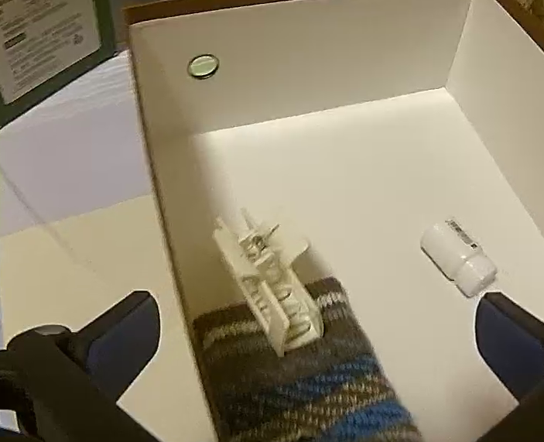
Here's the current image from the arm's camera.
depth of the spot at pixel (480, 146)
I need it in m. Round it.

0.41

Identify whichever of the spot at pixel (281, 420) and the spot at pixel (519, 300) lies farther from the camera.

spot at pixel (519, 300)

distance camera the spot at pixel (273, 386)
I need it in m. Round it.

0.28

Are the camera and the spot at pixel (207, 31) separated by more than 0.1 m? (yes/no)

Yes.

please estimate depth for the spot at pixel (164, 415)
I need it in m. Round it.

0.30

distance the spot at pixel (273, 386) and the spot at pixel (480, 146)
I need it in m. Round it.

0.24

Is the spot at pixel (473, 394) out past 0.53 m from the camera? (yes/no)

No.

